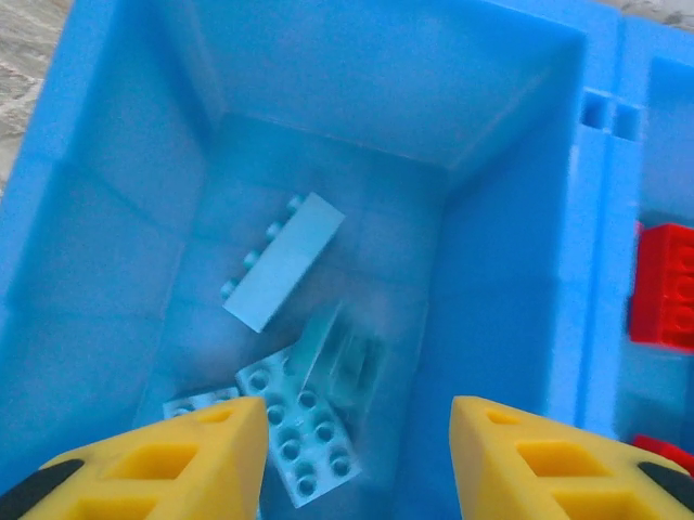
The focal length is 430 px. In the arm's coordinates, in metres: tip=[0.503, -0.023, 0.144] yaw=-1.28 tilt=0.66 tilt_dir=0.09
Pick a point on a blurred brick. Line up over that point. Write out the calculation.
Blurred brick: at (342, 363)
Spot straight below the gripper: (322, 381)
Error right in the picture ≈ 0.010 m
Error up in the picture ≈ 0.009 m
Picture right, in the arm's axes = (cos(yaw), sin(yaw)) = (cos(-1.28), sin(-1.28)) = (0.287, -0.958)
Picture up, in the arm's axes = (-sin(yaw), cos(yaw)) = (0.958, 0.287)
Move = error right · picture right + error up · picture up = 0.010 · (0.287, -0.958) + 0.009 · (0.958, 0.287) = (0.011, -0.007) m
Goal = tip + move = (0.503, -0.023) + (0.011, -0.007) = (0.514, -0.030) m
Length of the move = √(0.011² + (-0.007)²) = 0.013 m
Lined up before the move (within 0.02 m)? 0.013 < 0.02, so yes
